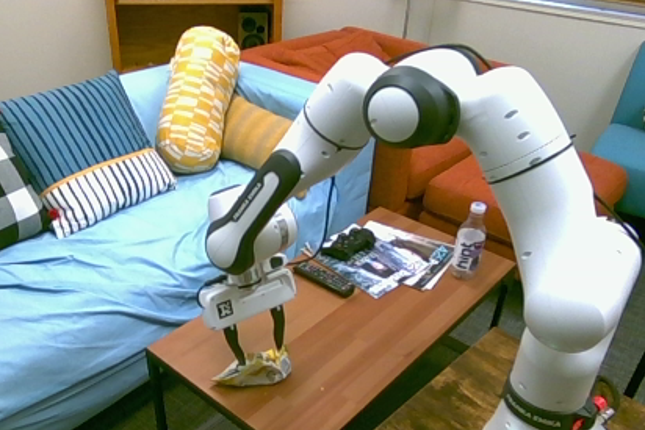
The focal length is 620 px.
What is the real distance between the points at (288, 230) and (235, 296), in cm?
18.2
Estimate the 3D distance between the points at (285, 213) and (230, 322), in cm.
24.4
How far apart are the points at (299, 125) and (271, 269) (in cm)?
34.7
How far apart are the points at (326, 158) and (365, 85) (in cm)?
12.2
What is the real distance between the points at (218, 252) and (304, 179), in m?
0.198
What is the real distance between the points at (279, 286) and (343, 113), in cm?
44.6
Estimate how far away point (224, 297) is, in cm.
117.3
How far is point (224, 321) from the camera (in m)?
1.181
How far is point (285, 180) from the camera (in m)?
0.928
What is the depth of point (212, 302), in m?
1.160
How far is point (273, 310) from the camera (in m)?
1.243
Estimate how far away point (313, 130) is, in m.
0.906
